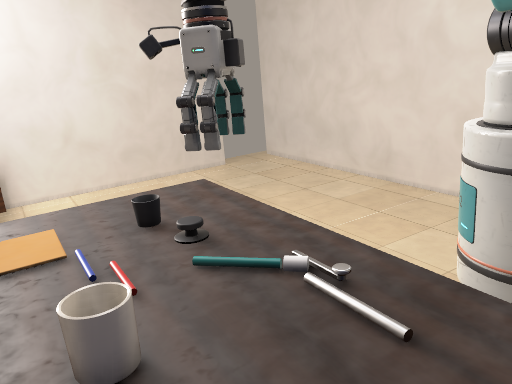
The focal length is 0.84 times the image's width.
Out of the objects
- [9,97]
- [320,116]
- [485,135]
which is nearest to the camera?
[485,135]

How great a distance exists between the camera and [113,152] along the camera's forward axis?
14.939ft

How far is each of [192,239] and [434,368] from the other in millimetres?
491

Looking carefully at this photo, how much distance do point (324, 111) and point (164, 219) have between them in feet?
12.491

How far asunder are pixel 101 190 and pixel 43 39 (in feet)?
5.052

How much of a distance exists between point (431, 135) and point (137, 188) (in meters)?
2.869

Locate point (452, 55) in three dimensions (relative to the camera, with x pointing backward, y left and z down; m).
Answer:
(-3.183, -1.450, -1.008)

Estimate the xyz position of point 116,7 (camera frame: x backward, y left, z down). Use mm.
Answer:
(-4292, 1388, -1836)

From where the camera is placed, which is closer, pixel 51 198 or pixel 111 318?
pixel 111 318

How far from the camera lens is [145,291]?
0.646m

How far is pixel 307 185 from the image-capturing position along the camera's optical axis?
4068 millimetres

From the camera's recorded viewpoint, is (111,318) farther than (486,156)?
No

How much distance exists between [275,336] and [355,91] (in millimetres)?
3870

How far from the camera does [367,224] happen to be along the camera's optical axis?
9.815 ft

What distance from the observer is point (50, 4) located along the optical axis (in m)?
3.993

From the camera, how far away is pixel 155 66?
15.111 feet

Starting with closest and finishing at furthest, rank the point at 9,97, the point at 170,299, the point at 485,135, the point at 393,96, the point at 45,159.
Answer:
1. the point at 170,299
2. the point at 485,135
3. the point at 393,96
4. the point at 9,97
5. the point at 45,159

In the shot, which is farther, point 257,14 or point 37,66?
point 257,14

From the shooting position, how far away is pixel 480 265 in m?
0.852

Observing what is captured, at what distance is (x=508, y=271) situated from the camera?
0.803 metres

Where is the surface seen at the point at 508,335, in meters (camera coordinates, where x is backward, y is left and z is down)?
(-0.478, -0.280, 0.159)

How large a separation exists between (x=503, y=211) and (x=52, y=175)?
4293 millimetres

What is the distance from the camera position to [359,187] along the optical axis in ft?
12.679
